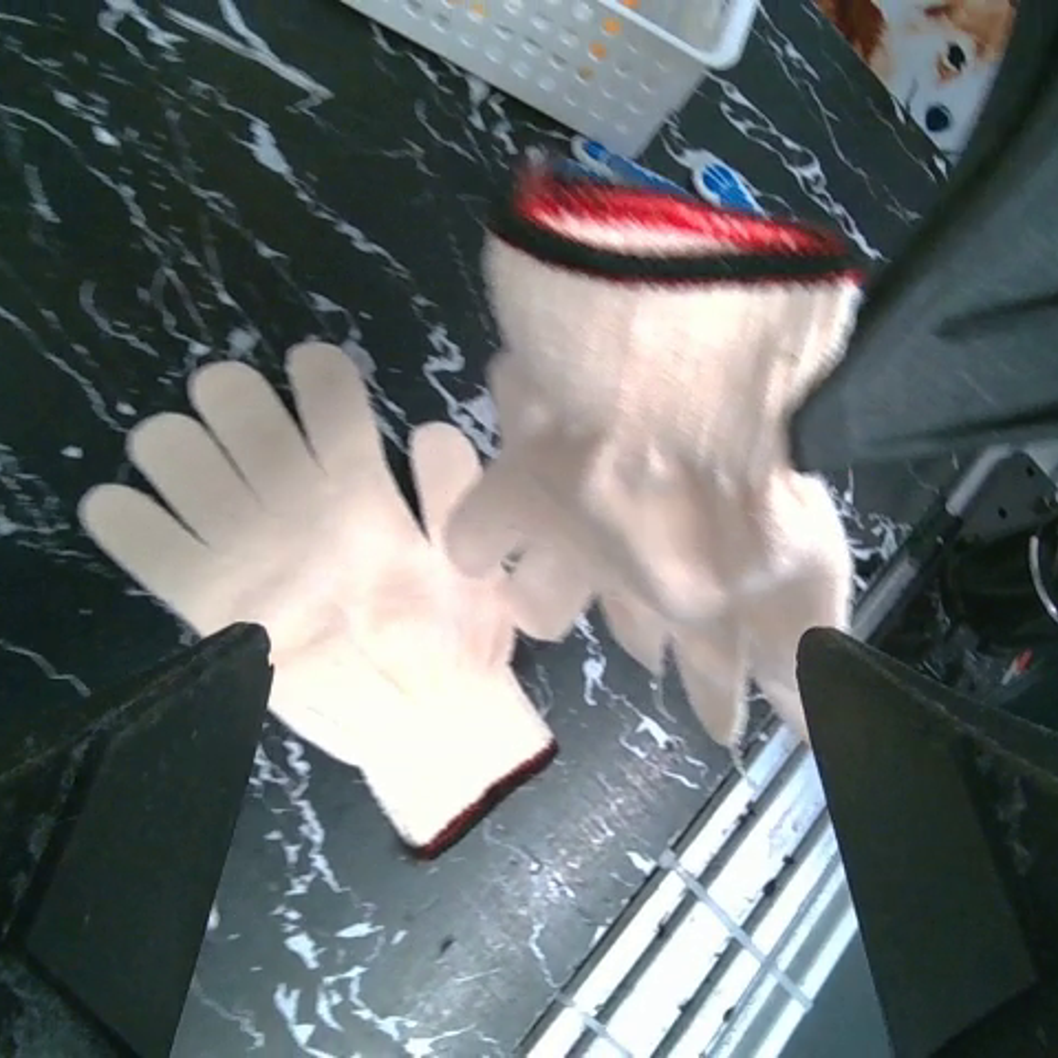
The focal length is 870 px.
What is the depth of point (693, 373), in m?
0.170
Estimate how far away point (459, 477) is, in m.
0.385
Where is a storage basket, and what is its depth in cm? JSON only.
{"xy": [609, 67], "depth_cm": 41.7}
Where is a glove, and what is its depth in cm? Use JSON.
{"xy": [285, 534], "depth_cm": 35.0}
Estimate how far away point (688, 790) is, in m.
0.391
